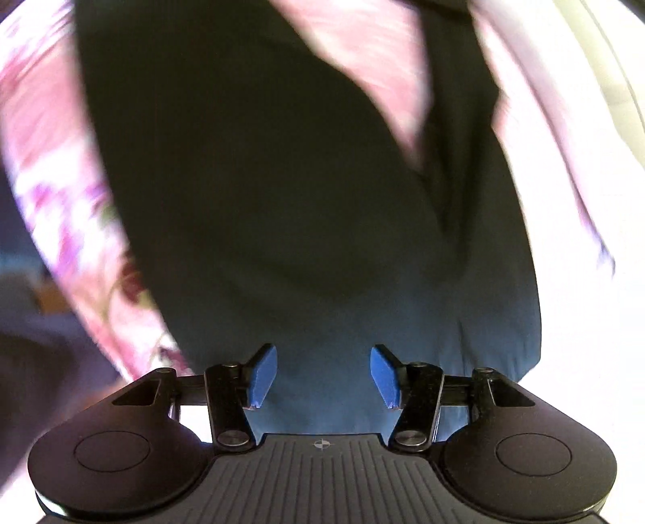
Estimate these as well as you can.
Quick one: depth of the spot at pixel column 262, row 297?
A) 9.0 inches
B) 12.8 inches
A

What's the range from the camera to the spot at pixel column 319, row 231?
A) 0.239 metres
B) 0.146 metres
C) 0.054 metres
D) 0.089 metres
A

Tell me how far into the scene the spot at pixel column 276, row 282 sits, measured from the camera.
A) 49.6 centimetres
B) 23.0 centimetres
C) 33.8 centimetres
B

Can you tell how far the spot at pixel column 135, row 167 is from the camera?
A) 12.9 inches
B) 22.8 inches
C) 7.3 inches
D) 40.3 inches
C

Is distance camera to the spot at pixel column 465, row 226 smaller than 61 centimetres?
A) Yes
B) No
A

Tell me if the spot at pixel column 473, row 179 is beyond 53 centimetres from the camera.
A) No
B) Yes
A

